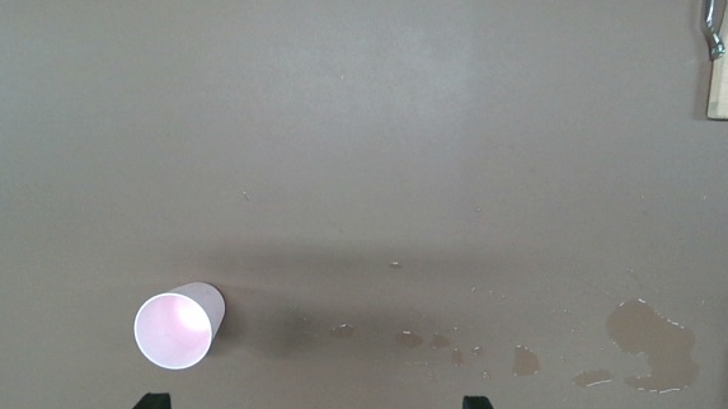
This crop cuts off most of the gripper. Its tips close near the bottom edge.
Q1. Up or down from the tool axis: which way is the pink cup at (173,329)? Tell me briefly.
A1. It's down in the gripper's frame.

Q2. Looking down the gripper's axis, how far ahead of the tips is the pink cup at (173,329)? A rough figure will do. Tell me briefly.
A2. Approx. 36 cm.

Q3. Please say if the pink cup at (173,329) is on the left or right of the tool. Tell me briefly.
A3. left

